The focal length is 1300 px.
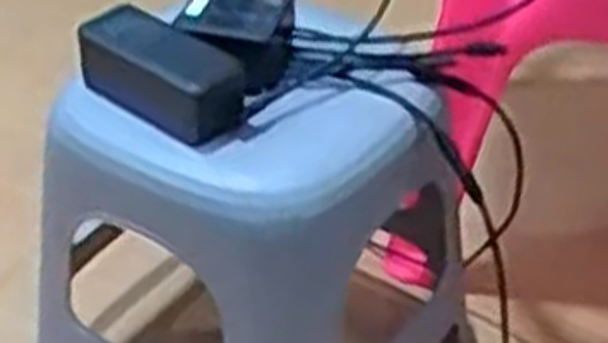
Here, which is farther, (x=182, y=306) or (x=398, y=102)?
(x=182, y=306)

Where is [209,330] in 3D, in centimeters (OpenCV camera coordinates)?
(-8.7, 14.7, 120.2)

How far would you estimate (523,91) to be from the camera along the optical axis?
5.192 ft

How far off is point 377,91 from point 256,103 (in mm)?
92

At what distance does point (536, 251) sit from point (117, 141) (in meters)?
0.55

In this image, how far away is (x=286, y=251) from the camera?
3.159ft

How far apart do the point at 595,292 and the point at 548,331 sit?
80 millimetres

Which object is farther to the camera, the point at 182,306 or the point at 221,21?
the point at 182,306

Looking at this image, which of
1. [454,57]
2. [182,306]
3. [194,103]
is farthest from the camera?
[182,306]

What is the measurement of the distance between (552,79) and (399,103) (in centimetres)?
63.2

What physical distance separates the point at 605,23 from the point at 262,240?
1.168ft

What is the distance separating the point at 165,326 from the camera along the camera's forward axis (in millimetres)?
1224

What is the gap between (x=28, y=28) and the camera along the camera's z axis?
2.00 metres

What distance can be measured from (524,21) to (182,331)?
0.41 m

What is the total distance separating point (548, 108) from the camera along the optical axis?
1565mm

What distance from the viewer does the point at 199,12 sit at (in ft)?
3.31

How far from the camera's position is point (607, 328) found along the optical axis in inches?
48.37

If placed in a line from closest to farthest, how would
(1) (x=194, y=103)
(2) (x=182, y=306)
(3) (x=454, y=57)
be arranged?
(1) (x=194, y=103) < (3) (x=454, y=57) < (2) (x=182, y=306)

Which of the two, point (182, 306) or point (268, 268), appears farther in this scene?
point (182, 306)

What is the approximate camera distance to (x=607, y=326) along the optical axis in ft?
4.04

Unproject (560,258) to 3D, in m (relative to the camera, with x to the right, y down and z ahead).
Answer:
(0.257, 0.088, 1.339)

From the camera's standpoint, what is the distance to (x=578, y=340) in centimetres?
122.1

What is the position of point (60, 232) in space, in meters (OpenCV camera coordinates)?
(-0.191, 0.047, 1.015)
